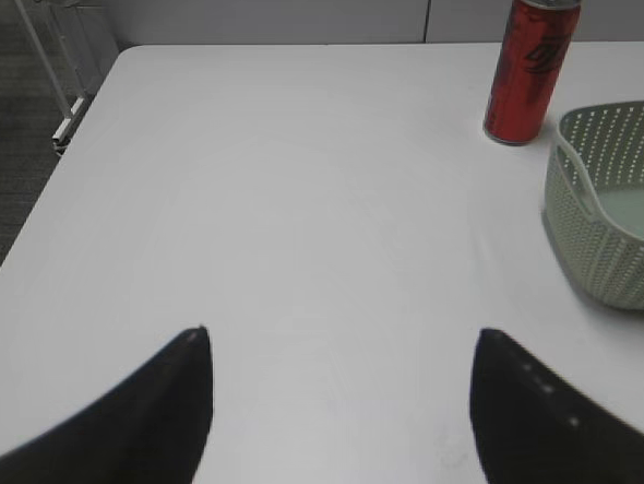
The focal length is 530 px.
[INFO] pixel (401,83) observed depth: 24.3 inches
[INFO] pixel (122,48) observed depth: 27.4 inches
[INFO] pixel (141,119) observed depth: 22.9 inches
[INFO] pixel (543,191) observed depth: 19.4 inches
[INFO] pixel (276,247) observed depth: 18.0 inches
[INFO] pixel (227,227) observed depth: 18.7 inches
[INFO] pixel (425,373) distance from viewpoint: 14.9 inches
